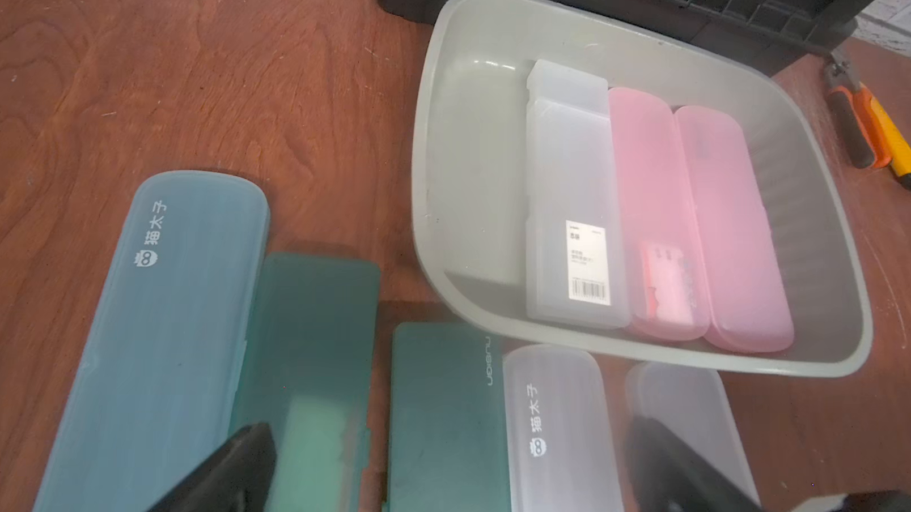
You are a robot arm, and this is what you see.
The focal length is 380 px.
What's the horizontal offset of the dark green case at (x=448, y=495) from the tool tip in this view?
left 0.3 cm
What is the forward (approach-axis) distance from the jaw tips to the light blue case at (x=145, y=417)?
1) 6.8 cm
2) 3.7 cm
1) 6.8 cm
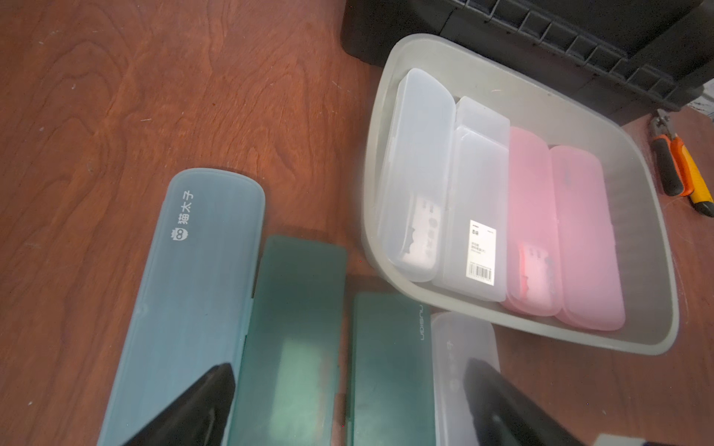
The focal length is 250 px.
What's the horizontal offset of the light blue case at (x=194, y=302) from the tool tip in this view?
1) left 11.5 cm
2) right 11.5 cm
1) left 11.5 cm
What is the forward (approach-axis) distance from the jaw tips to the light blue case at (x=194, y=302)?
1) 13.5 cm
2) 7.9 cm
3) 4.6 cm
2) 7.9 cm
